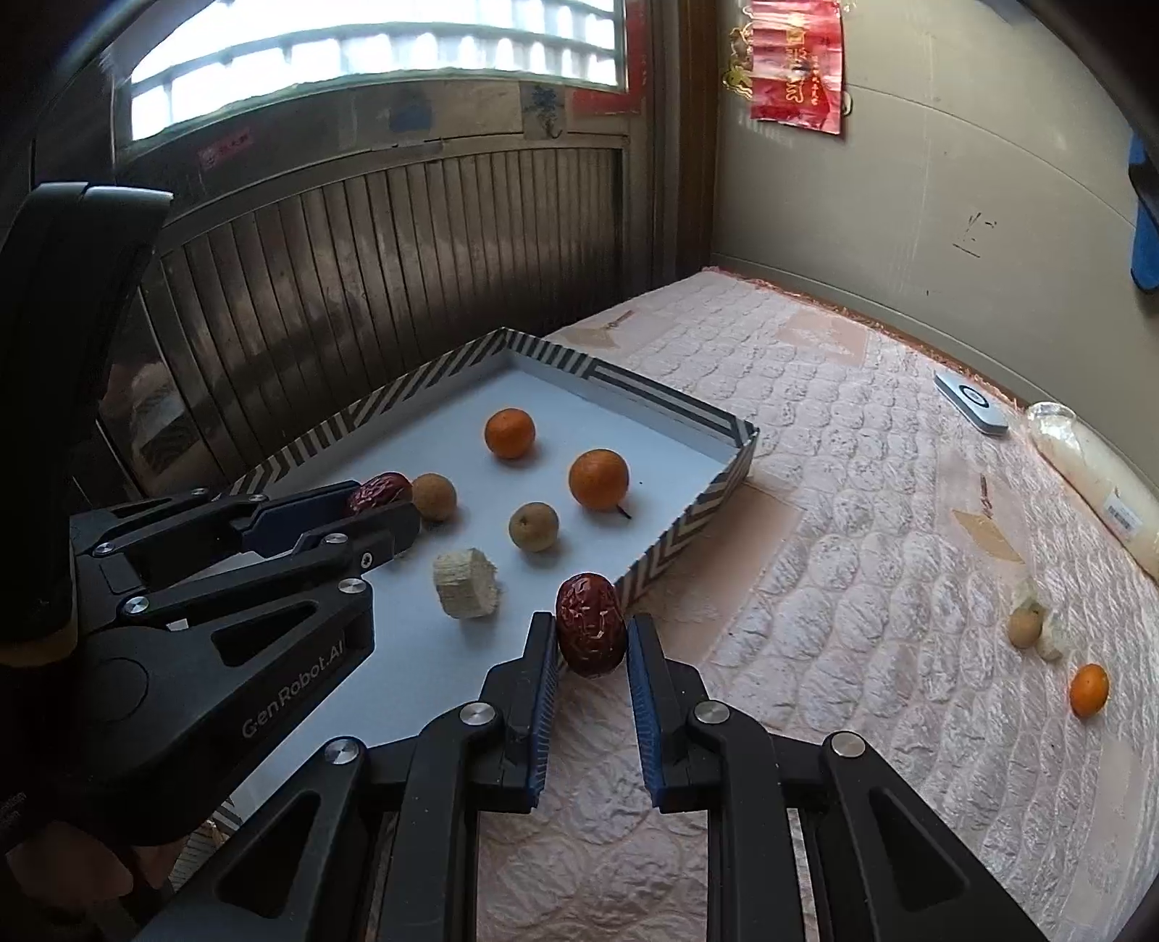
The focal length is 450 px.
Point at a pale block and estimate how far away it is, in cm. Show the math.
Location: (465, 583)
Opposite edges: (461, 550), (471, 618)
Apparent span = √((471 − 461)² + (618 − 550)²) = 69 px
Actual span ≈ 3.0 cm
Distance from the camera = focal length × actual span ÷ apparent span = 450 × 3.0 ÷ 69 = 19.6 cm
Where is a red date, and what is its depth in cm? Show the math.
Location: (591, 624)
Opposite edges: (557, 628), (625, 620)
Apparent span = √((625 − 557)² + (628 − 620)²) = 68 px
Actual span ≈ 1.9 cm
Distance from the camera = focal length × actual span ÷ apparent span = 450 × 1.9 ÷ 68 = 12.6 cm
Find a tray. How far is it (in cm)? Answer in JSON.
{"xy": [695, 507], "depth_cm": 20.1}
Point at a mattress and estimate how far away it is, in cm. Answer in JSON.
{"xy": [832, 550], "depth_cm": 22.4}
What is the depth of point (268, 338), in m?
0.290
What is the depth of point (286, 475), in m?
0.250
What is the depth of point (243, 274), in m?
0.242
